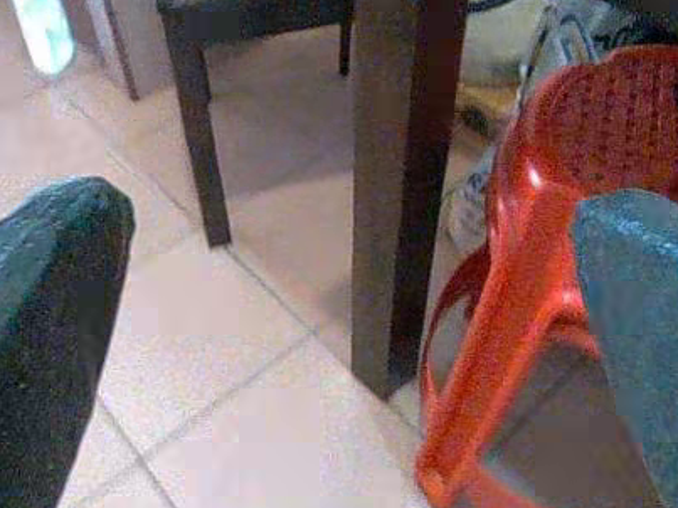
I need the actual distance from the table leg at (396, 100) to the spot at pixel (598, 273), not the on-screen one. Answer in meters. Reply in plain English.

In the real scene, the table leg at (396, 100) and the spot at pixel (598, 273) are separated by 0.445 m, point to point.

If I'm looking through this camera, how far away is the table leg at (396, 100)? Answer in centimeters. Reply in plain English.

The camera is separated from the table leg at (396, 100) by 52.6 cm.

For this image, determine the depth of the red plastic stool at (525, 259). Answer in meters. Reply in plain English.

The red plastic stool at (525, 259) sits 0.515 m from the camera.

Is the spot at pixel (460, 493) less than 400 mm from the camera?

No

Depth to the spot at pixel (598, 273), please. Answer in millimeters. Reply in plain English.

The camera sees the spot at pixel (598, 273) at a depth of 98 mm.

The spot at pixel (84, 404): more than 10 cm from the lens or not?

No

